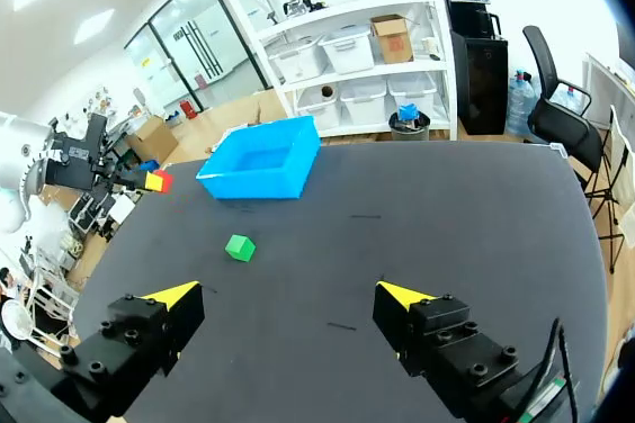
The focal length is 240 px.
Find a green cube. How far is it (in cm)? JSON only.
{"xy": [241, 245], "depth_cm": 35.3}
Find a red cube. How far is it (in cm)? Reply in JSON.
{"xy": [166, 181], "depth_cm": 32.5}
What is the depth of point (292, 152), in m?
0.391
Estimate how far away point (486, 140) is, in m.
1.196
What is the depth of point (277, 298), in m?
0.303
